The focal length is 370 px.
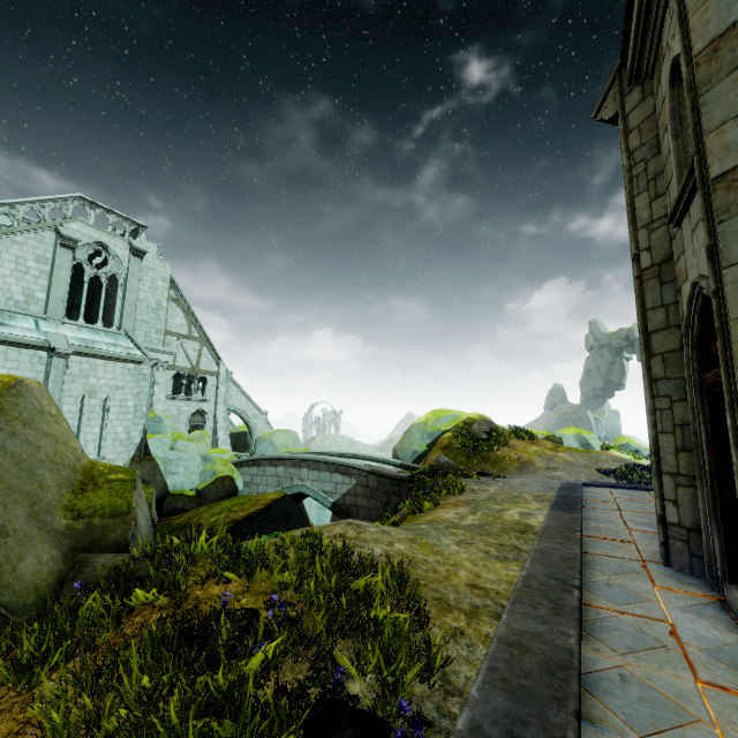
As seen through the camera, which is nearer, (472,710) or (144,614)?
(472,710)

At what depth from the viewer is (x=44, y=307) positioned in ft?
56.5

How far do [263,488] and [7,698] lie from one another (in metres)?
17.6

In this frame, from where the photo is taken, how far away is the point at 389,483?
1656 cm

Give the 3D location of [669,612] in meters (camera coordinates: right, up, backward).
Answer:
(3.52, -2.86, -4.32)

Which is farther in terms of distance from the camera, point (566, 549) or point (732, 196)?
point (566, 549)

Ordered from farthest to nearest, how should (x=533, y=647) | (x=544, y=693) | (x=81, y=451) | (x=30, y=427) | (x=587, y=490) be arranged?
(x=587, y=490), (x=81, y=451), (x=30, y=427), (x=533, y=647), (x=544, y=693)

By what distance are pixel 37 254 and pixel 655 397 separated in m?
23.7

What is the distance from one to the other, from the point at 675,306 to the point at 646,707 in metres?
5.40

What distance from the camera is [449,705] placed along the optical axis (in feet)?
9.82

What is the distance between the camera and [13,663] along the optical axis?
3.20 metres

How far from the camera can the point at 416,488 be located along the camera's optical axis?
49.0 feet

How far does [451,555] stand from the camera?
606 centimetres

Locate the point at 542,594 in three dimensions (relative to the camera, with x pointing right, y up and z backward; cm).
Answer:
(208, -270, -441)

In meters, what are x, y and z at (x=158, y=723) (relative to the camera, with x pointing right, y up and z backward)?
(-1.37, -2.30, -2.40)

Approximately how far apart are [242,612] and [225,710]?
2.94 feet

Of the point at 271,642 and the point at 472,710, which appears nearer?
the point at 472,710

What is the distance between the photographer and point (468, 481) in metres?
14.4

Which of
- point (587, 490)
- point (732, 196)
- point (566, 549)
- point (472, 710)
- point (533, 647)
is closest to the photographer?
point (472, 710)

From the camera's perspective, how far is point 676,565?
559 cm

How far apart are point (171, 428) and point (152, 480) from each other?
303cm

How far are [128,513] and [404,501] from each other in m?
10.6

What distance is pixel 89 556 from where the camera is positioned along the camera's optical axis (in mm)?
5641
